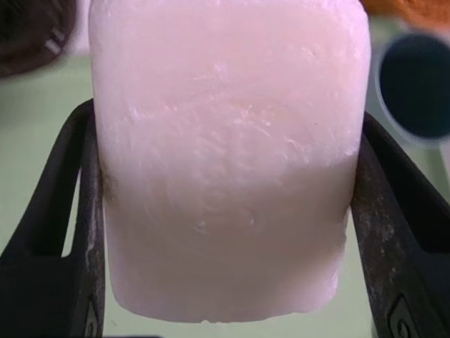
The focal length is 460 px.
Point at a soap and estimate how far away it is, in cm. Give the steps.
Pixel: (230, 53)
Edge pixels: (99, 150), (358, 146)
Size in the image = √((358 - 99)² + (150 - 146)²) = 259 px
True size ≈ 6.1 cm
Distance = focal length × true size / size in the image = 460 × 6.1 / 259 = 10.8 cm
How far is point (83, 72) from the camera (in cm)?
32.6
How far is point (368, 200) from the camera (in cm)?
10.4
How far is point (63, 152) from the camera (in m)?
0.107
